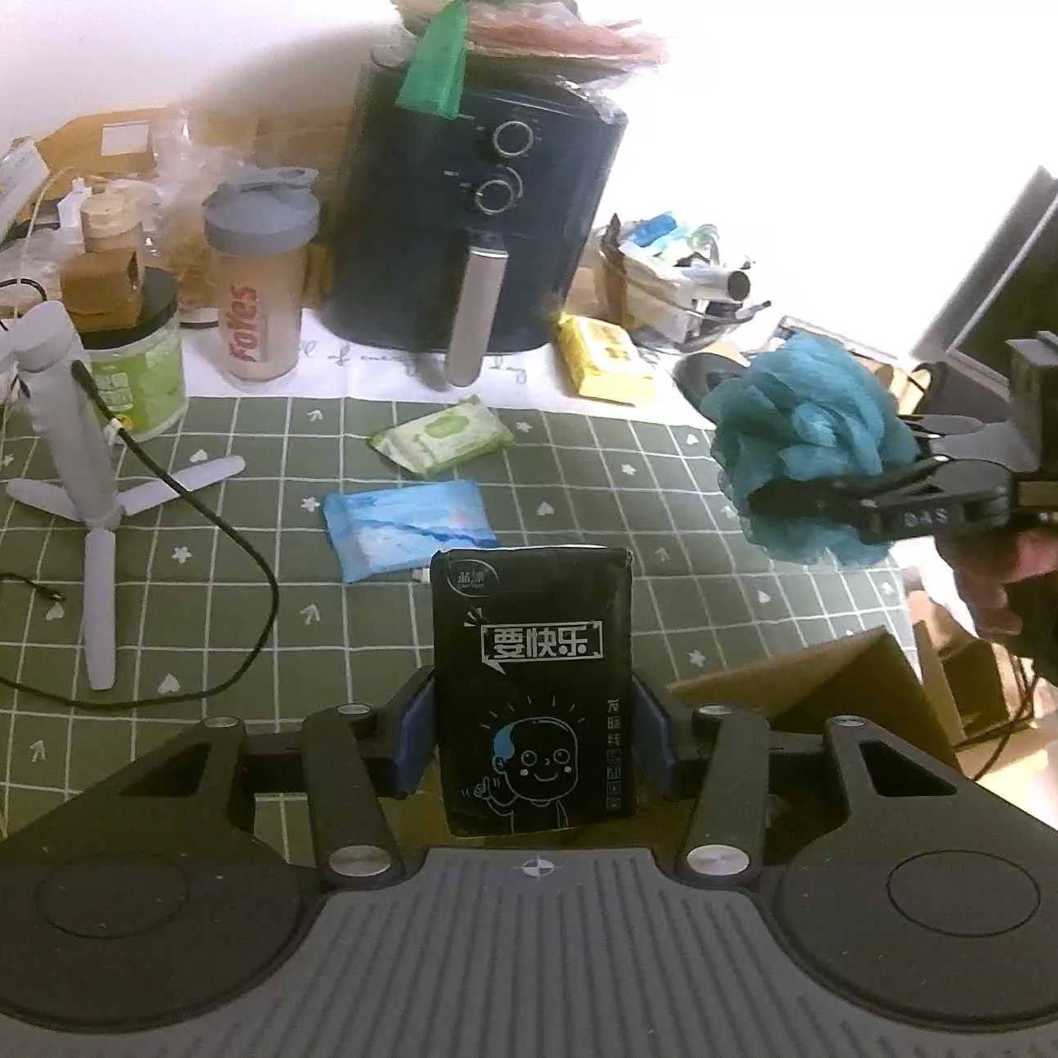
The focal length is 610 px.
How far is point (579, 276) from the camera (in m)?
0.76
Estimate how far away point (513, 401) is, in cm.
58.2
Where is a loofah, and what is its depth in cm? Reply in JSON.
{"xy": [803, 456], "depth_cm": 27.1}
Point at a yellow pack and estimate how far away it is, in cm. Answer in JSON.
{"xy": [604, 359], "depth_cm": 60.8}
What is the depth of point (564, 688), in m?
0.13
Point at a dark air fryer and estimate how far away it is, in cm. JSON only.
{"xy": [478, 220], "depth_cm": 46.1}
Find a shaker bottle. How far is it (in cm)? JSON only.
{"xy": [258, 277], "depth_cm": 39.5}
